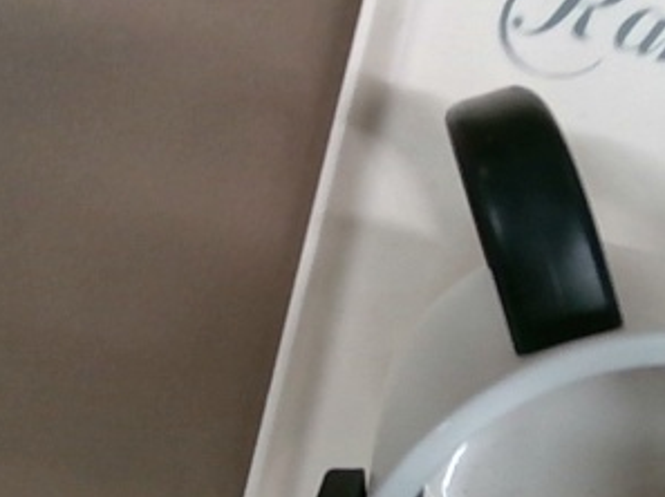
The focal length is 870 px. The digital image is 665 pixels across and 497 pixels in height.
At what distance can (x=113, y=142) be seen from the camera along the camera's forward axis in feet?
0.670

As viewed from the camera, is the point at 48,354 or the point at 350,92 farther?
the point at 48,354

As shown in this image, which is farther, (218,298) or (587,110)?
(218,298)

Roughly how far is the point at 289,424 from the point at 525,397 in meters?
0.101

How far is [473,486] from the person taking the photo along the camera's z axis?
0.672ft

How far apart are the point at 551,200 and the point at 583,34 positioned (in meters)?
0.082

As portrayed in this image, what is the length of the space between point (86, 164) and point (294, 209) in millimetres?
49

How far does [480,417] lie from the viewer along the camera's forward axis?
0.389ft

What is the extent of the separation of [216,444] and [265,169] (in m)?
0.070

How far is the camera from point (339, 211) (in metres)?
0.199

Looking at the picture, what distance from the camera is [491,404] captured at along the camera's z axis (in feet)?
0.386

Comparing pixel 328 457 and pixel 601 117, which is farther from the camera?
pixel 328 457

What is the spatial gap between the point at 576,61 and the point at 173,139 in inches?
3.65

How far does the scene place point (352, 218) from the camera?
199 mm

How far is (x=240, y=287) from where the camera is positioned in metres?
0.209

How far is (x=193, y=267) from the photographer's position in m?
0.209

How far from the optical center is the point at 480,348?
5.49 inches

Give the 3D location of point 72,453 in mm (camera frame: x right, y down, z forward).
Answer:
(-63, 50, 223)

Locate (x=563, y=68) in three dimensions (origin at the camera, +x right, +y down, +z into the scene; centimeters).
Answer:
(5.1, -4.0, 18.8)

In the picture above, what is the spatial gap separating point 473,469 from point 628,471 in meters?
0.036

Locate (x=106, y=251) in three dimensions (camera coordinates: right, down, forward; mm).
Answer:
(-52, 1, 210)
